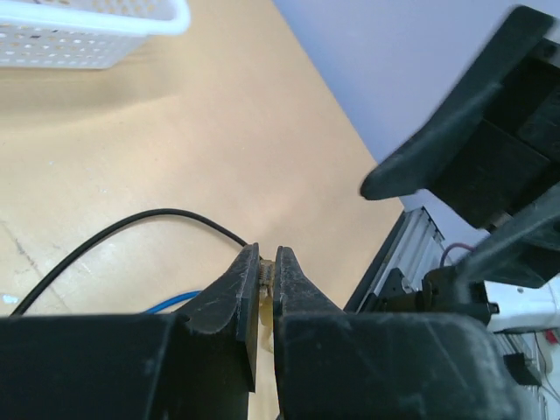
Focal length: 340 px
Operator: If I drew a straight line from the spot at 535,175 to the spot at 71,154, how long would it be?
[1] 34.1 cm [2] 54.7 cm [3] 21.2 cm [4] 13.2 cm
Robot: 1
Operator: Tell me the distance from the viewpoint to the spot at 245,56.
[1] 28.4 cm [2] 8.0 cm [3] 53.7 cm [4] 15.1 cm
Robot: 3
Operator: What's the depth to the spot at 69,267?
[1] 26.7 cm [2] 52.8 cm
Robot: 1
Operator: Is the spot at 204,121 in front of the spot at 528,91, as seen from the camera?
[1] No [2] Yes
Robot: 1
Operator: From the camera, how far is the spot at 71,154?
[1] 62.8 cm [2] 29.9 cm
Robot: 2
